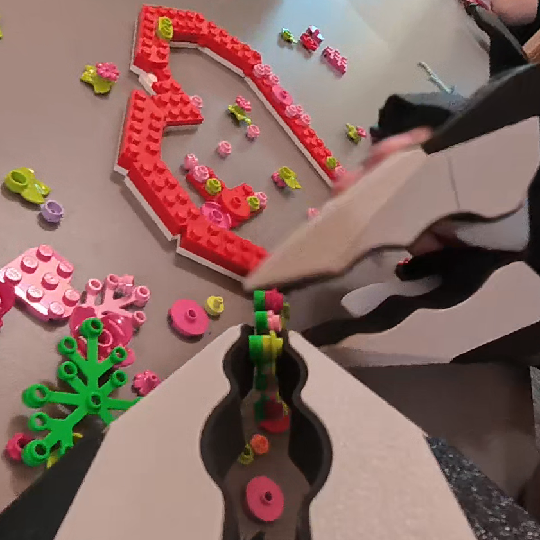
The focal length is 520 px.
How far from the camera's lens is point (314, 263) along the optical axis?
0.506ft

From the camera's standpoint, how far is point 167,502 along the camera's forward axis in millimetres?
74

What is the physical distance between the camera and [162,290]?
7.99 inches

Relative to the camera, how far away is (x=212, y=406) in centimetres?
9.8

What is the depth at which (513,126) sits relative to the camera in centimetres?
17.0

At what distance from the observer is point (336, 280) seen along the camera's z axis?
0.933 ft

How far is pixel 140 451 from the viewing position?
0.281 ft

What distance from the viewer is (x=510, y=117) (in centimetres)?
16.9
